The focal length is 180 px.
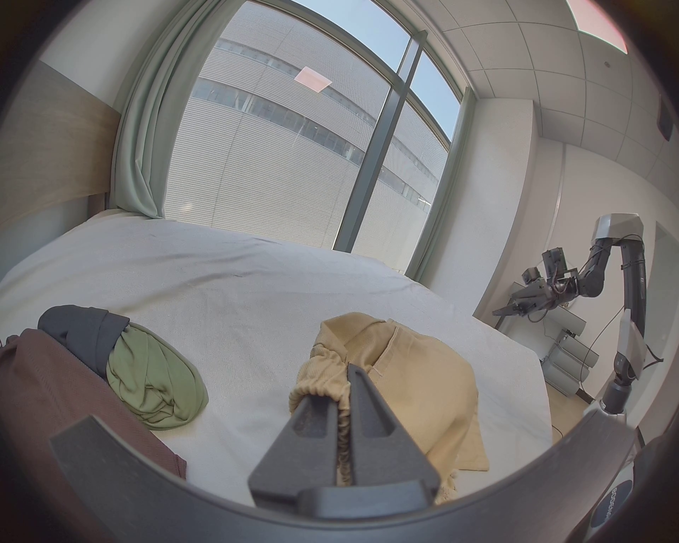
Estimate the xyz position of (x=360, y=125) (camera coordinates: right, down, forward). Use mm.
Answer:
(170, -1178, 1223)

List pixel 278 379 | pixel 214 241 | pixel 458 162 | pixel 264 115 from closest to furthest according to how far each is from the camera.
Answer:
pixel 278 379 < pixel 214 241 < pixel 264 115 < pixel 458 162

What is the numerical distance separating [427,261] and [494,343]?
4.720ft

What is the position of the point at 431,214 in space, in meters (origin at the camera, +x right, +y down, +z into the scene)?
(1.008, -0.626, 1.823)

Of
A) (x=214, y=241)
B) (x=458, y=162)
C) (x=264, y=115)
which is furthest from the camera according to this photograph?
(x=458, y=162)

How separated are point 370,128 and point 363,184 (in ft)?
1.683

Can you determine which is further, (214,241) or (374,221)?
(374,221)

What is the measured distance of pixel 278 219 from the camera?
120.0 cm

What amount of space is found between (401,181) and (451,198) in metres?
0.722

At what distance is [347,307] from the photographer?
21.25 inches

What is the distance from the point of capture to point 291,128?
38.54 inches

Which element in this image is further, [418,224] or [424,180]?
[418,224]

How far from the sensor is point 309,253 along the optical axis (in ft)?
3.351

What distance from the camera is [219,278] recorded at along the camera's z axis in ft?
1.391

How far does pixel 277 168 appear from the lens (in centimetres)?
105.3

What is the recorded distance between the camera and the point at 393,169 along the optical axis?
1.474m

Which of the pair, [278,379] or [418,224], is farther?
[418,224]

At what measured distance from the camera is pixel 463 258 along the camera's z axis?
172.3cm

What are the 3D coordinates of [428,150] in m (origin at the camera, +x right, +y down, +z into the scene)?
(0.970, -1.323, 1.637)

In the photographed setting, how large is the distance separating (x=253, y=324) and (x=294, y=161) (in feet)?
3.772

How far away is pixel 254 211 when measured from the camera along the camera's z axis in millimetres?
1086

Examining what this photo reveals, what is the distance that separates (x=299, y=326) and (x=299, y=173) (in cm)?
112.5

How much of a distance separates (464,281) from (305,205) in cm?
173.4
